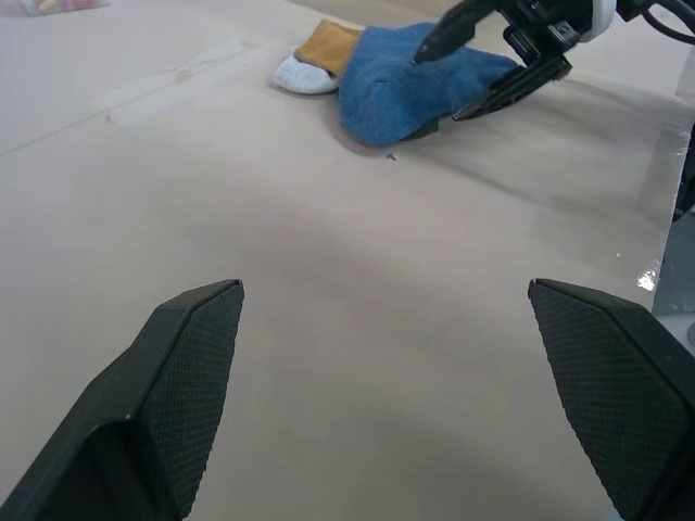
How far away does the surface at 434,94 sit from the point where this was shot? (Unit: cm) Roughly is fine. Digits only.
30
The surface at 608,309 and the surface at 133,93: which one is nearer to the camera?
surface at 608,309
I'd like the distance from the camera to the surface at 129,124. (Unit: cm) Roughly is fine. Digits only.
31
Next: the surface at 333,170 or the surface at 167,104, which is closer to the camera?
surface at 333,170
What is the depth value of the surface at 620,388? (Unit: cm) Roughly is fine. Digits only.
7
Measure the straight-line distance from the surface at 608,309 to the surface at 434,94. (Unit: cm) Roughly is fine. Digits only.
26
